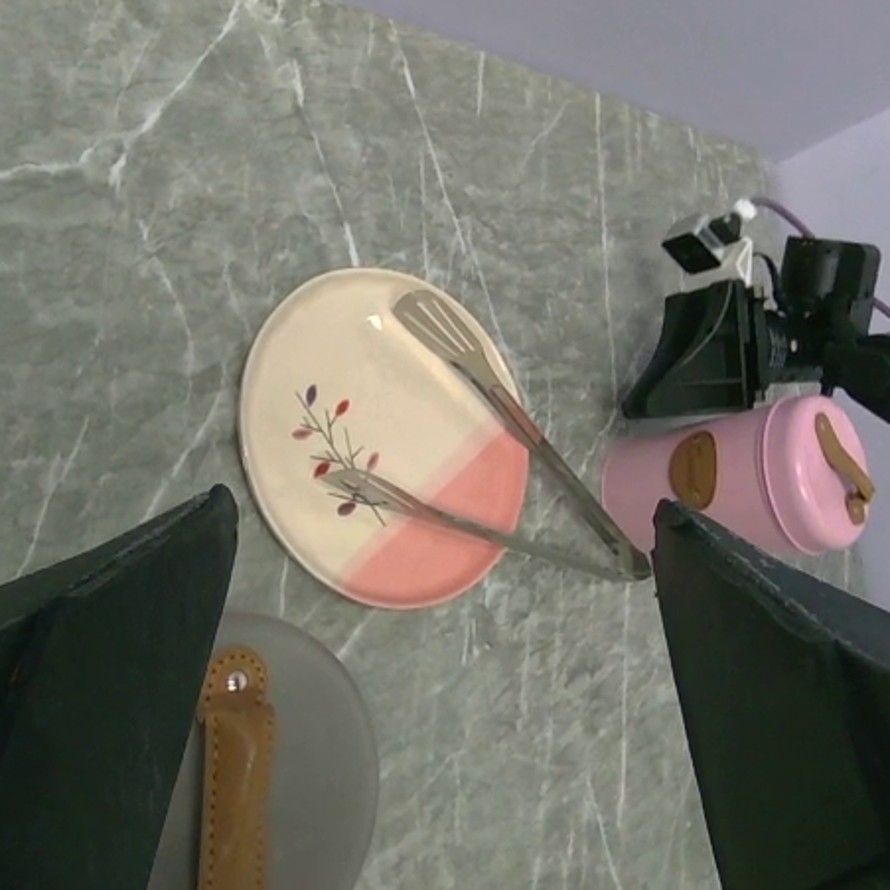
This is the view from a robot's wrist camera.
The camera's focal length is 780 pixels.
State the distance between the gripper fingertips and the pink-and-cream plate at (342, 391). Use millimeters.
316

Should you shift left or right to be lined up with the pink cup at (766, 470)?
right

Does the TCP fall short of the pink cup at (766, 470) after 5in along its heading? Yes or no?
Yes.

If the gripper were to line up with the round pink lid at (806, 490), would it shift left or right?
right

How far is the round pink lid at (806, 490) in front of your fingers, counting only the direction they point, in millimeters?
200

